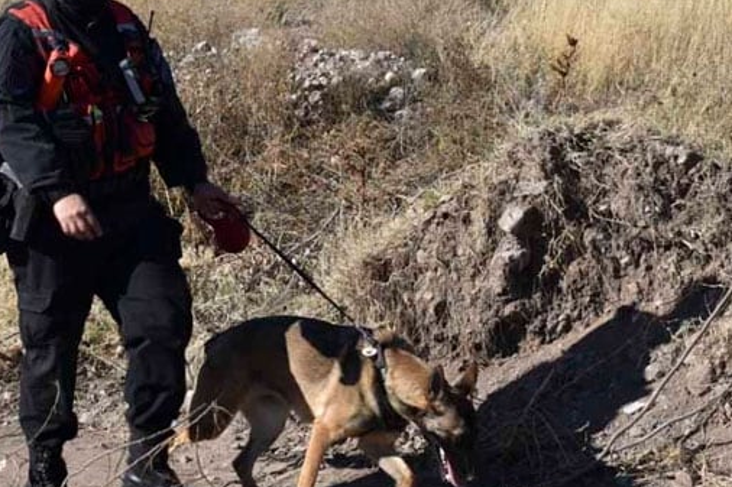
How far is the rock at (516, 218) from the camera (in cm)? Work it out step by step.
Edges: (497, 219), (542, 219)
True size ≈ 18.9 cm
Apparent size = 542 − 497 = 45 px
Focal length ≈ 1350 px
Depth = focal length × true size ÷ apparent size = 1350 × 18.9 ÷ 45 = 567.0 cm
